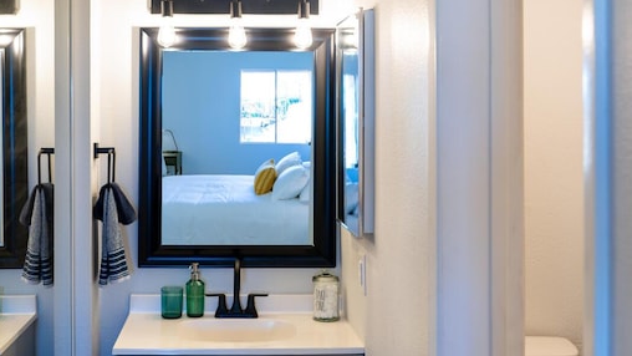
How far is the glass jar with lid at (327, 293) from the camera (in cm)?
302.0
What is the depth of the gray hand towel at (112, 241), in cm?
294.3
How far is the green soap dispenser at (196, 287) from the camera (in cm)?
304.9
